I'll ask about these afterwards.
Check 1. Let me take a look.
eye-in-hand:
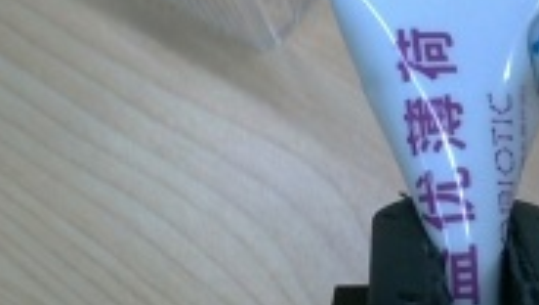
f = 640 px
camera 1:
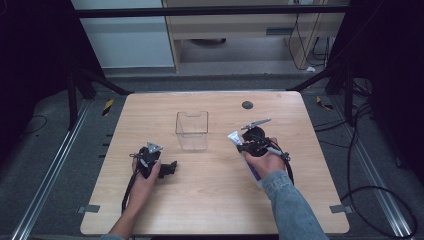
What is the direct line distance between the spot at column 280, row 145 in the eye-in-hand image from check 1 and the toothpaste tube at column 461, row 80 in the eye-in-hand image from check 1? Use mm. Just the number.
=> 141
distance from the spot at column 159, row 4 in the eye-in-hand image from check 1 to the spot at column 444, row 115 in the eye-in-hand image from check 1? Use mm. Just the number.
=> 199
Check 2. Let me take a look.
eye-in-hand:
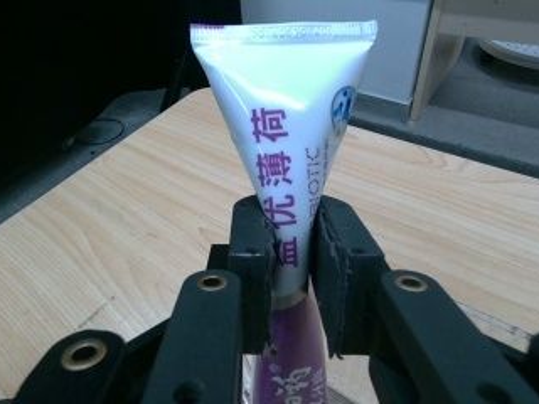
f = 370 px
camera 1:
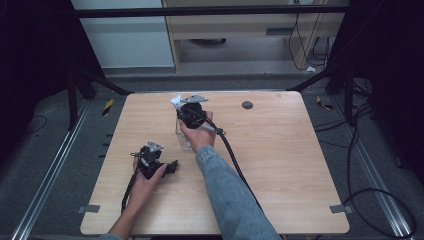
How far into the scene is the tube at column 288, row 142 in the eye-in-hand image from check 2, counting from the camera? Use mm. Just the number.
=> 81
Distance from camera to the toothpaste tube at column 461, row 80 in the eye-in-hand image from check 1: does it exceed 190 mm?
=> no
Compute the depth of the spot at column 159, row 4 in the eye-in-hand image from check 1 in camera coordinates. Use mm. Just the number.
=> 263
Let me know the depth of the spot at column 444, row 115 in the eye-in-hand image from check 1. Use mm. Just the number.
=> 81
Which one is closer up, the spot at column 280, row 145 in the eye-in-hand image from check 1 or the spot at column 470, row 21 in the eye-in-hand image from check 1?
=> spot at column 470, row 21 in the eye-in-hand image from check 1
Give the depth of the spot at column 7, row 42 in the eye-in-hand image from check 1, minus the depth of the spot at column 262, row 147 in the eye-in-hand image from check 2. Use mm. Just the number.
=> 193
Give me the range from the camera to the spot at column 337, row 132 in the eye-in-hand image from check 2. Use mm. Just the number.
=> 84
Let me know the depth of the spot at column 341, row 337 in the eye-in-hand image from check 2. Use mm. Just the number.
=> 80
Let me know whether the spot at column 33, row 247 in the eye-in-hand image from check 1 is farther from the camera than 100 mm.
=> yes
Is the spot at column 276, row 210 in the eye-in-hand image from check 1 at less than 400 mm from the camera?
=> yes
